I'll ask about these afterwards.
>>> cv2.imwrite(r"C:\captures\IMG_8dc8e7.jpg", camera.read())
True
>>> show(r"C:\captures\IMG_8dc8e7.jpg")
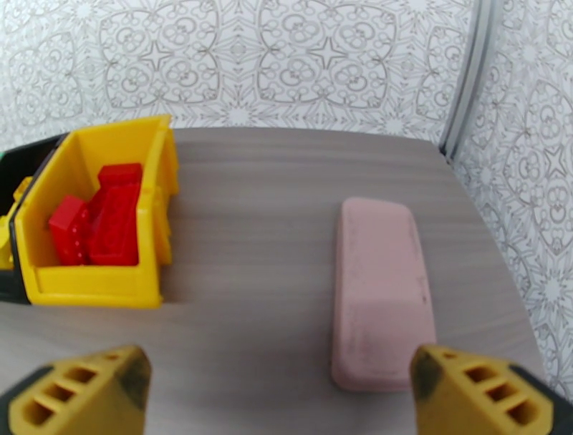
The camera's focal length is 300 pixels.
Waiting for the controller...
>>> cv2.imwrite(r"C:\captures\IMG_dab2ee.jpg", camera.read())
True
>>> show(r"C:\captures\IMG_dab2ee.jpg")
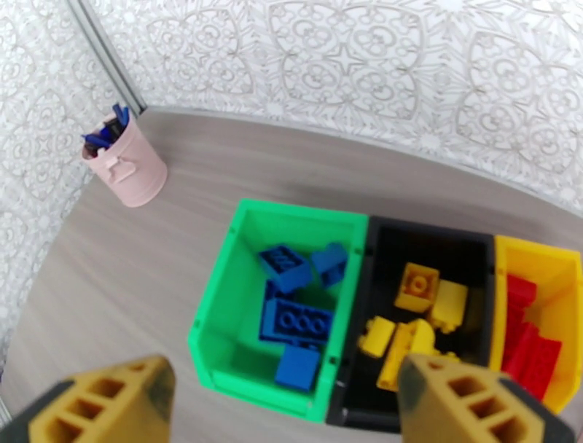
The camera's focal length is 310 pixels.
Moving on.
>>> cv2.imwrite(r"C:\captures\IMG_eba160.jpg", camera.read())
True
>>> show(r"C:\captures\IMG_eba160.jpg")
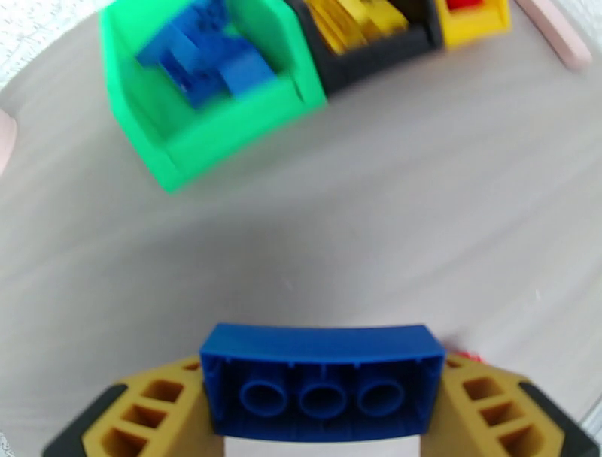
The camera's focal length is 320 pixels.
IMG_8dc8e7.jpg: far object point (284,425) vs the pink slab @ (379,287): The pink slab @ (379,287)
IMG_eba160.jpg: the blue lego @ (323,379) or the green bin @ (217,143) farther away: The green bin
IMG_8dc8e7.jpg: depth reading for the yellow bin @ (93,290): 169 mm
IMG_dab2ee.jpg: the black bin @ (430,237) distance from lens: 239 mm
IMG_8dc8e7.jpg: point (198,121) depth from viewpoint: 430 mm
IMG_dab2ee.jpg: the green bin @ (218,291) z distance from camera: 257 mm
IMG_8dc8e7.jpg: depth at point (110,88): 372 mm
